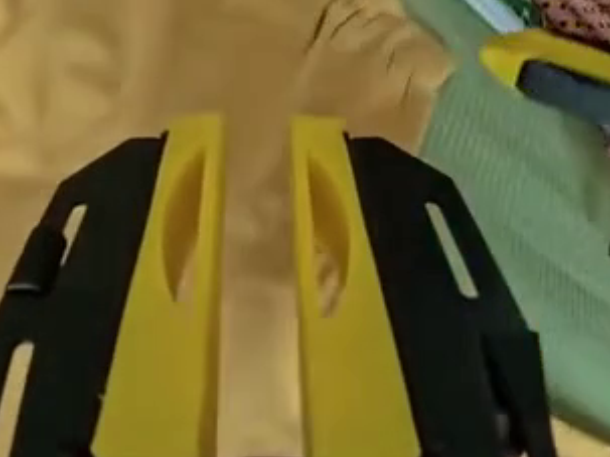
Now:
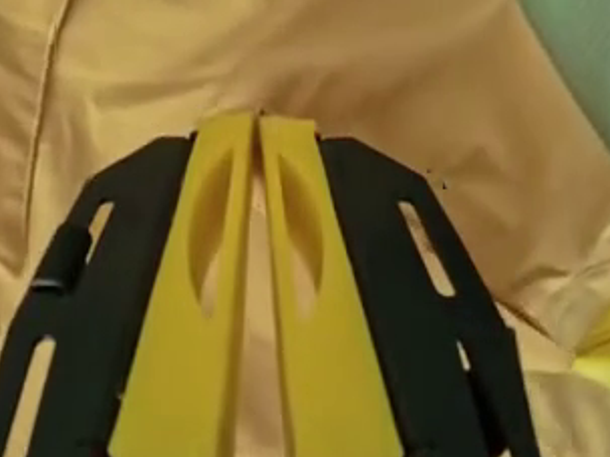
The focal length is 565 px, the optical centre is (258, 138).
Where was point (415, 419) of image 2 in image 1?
on the gripper
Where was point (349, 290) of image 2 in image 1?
moved
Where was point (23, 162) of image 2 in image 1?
out of view
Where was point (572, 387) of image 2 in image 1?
out of view
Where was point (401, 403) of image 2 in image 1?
on the gripper
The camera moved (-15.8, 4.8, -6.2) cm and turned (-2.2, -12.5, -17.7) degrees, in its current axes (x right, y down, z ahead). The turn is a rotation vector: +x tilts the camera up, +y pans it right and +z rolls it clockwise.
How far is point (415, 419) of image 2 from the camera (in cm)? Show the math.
Same point in image 1: it moves with the camera, so can't triangulate
Depth ≈ 6.5 cm
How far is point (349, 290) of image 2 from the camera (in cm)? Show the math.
Same point in image 1: it moved, so can't triangulate
Depth ≈ 8.3 cm
